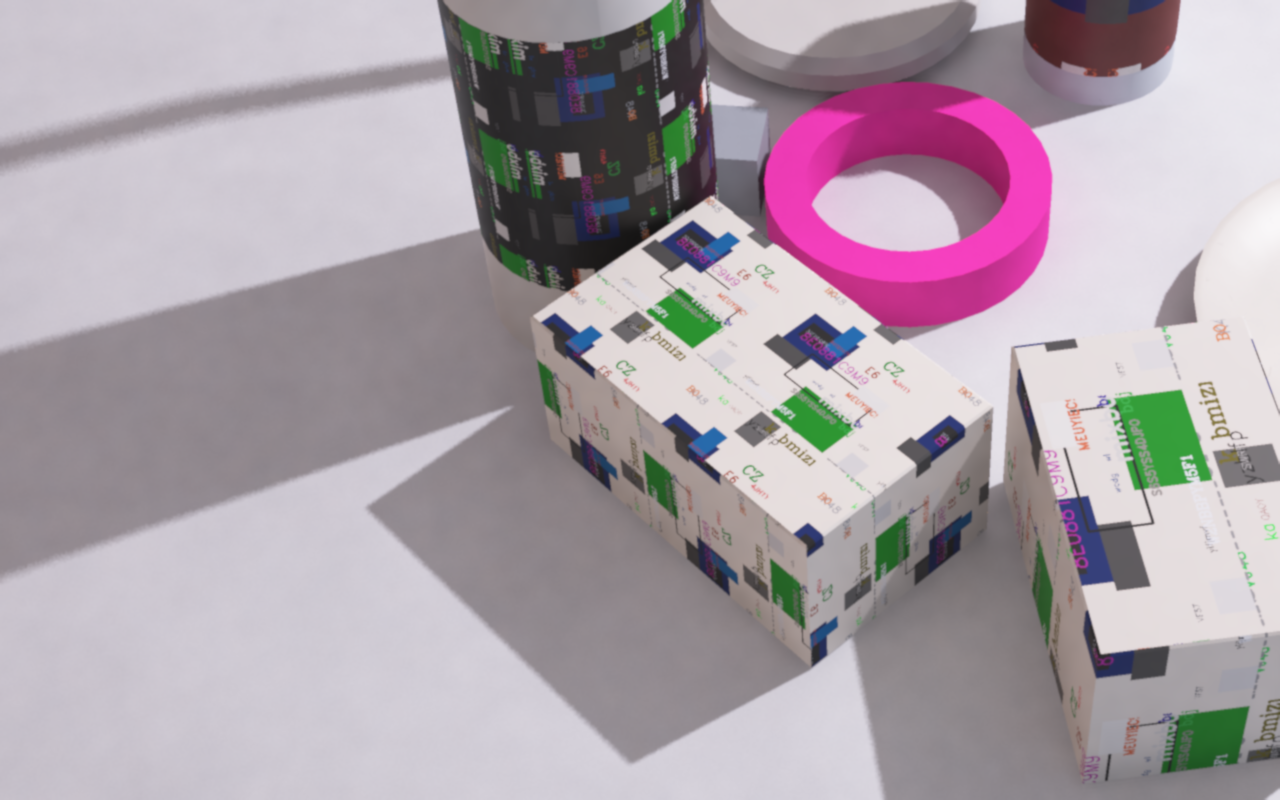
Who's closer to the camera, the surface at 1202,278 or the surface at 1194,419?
That's the surface at 1194,419.
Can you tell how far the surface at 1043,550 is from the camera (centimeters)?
Close to 73.0 cm.
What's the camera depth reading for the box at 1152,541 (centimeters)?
Roughly 68.6 cm from the viewpoint.
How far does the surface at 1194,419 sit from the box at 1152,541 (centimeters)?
Estimated: 5.0 cm.
